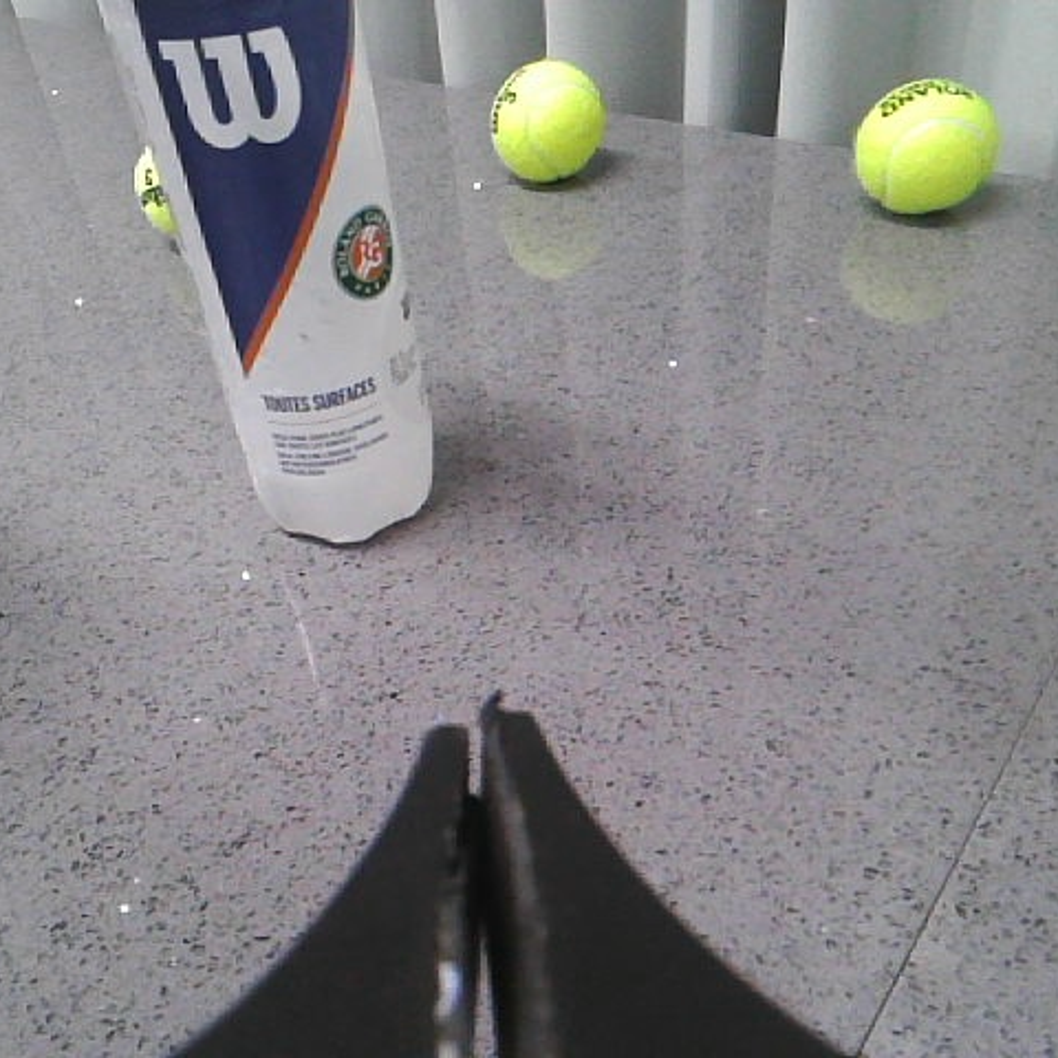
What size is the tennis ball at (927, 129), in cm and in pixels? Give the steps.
Physical size ≈ 5.9 cm
Opposite edges: (927, 80), (927, 210)
Size in pixels = 210 - 80 = 130 px
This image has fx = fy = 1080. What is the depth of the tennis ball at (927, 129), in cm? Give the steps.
Distance = focal length * physical size / size in pixels = 1080 * 5.9 / 130 = 49.0 cm
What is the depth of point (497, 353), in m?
0.489
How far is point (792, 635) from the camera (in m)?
0.335
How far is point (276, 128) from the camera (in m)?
0.294
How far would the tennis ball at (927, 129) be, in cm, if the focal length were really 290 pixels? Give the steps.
Distance = focal length * physical size / size in pixels = 290 * 5.9 / 130 = 13.2 cm
